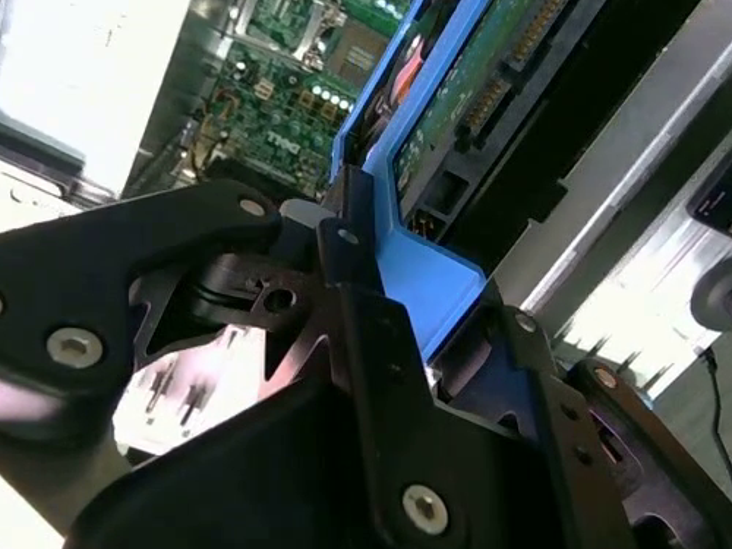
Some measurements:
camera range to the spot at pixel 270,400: 79 millimetres
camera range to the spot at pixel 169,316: 100 millimetres
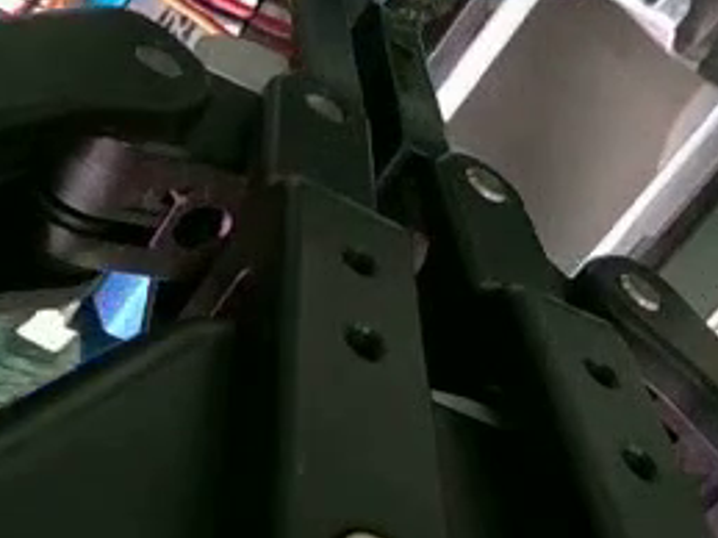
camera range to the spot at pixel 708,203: 203 millimetres
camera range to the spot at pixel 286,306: 83 millimetres
